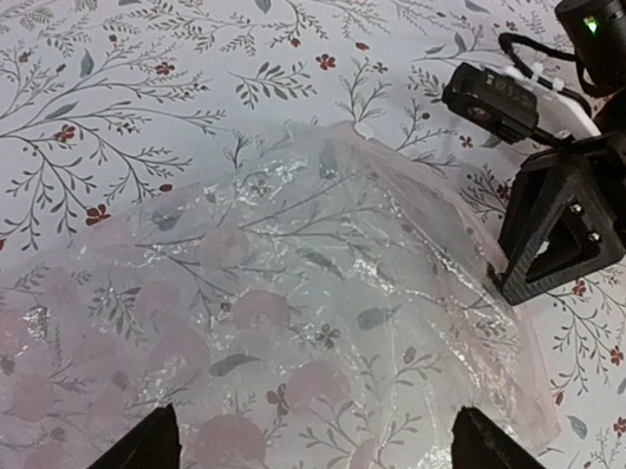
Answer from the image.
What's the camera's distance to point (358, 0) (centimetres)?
Roughly 33.5 centimeters from the viewpoint.

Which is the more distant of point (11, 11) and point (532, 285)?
Point (11, 11), I'd say.

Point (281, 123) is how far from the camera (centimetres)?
It's 27.9 centimeters away.

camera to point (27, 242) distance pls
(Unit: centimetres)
About 22.4 centimeters.

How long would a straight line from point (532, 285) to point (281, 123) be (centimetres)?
19.7 centimeters

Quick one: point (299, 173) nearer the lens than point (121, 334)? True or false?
False.

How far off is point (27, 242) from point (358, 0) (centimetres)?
34.4 centimeters or so.

